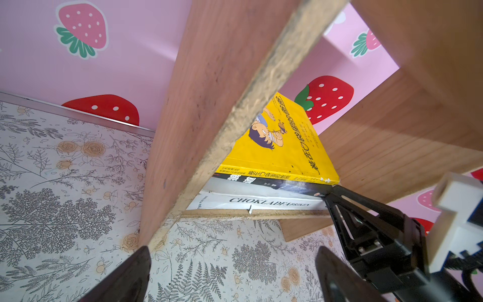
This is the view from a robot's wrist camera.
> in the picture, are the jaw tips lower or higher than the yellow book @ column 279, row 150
lower
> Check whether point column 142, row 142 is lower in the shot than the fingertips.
no
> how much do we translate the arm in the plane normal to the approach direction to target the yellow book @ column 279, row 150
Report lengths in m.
right: 0.054, up: 0.008
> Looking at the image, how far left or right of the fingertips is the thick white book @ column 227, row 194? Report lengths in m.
left: 0.005
